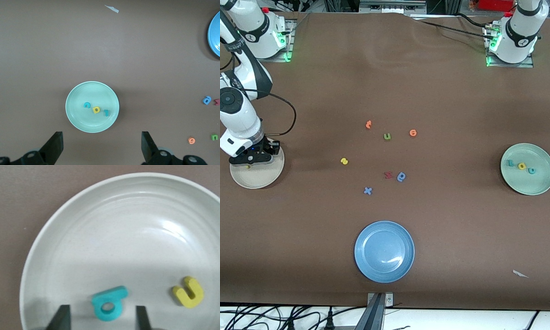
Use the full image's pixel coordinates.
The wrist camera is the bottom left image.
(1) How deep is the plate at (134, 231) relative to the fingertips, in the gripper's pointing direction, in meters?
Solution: roughly 0.035 meters
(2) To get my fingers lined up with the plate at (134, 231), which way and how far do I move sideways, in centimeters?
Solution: 2.5 centimeters right
